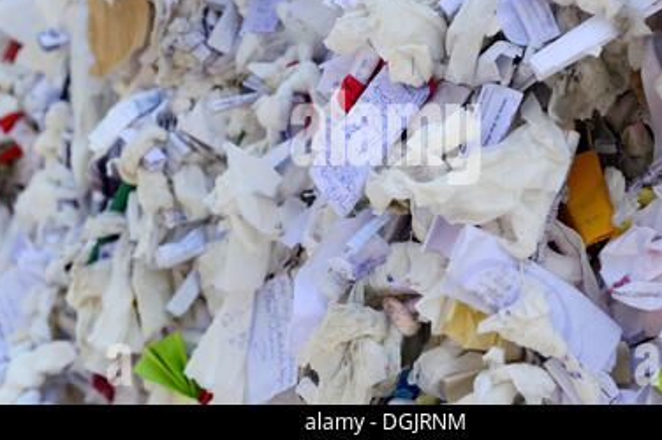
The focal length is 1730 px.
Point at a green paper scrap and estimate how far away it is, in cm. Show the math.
Pixel: (168, 366)
Edges: (148, 345), (198, 398)
Span in the image = √((198 − 148)² + (398 − 345)²) = 73 px
Actual span ≈ 5.0 cm
Depth = focal length × actual span / span in the image = 1730 × 5.0 / 73 = 118.5 cm
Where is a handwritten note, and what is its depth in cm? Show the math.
Pixel: (272, 342)
Edges: (266, 400), (279, 277)
Span in the image = √((279 − 266)² + (400 − 277)²) = 124 px
Actual span ≈ 8.4 cm
Depth = focal length × actual span / span in the image = 1730 × 8.4 / 124 = 117.2 cm
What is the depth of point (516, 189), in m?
0.997
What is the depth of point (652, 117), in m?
1.058
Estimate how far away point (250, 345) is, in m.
1.175
